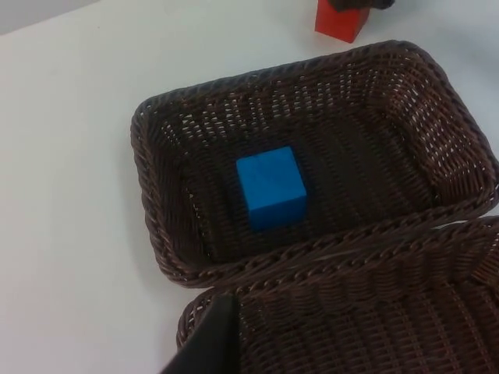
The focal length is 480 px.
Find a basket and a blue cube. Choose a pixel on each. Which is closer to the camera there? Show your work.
Basket: pixel (395, 159), depth ≈ 47.0 cm
Blue cube: pixel (274, 191), depth ≈ 39.4 cm
Compare the depths: 39.4 < 47.0
Answer: blue cube
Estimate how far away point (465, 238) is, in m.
0.376
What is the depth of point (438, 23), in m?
0.572
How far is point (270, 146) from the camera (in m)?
0.479
